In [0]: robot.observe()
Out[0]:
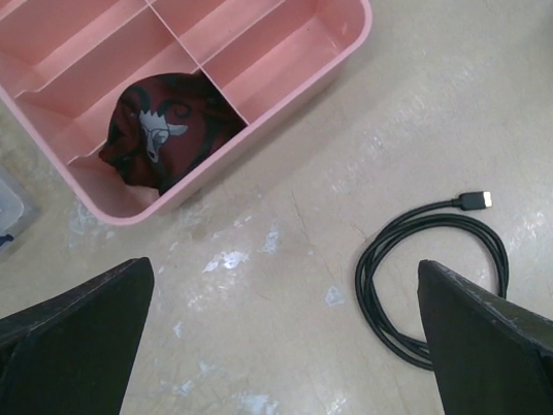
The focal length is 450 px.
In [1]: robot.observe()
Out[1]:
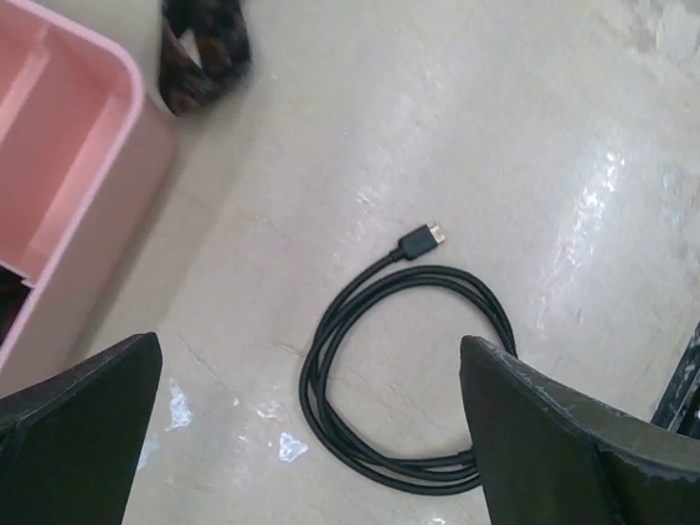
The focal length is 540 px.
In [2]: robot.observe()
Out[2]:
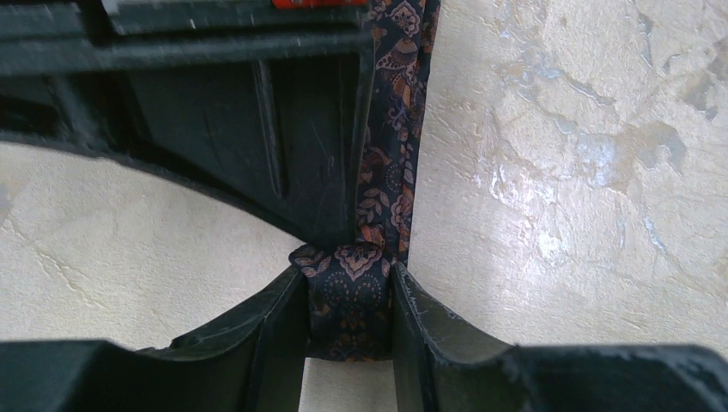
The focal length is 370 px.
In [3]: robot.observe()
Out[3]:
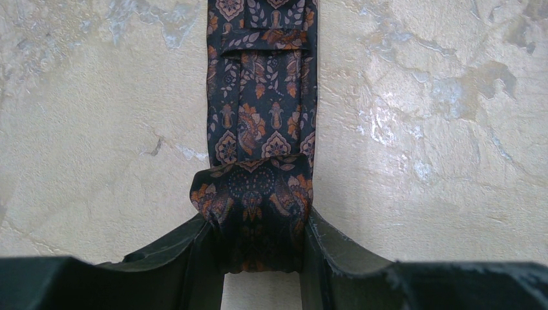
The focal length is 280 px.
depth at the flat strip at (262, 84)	15.3 cm
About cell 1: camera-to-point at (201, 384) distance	31.6 cm
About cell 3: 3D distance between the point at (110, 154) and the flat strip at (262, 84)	9.9 cm
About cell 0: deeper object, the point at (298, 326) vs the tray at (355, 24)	the point at (298, 326)
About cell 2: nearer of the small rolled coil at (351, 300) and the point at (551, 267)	the small rolled coil at (351, 300)
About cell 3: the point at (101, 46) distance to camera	17.3 cm
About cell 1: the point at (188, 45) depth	31.9 cm
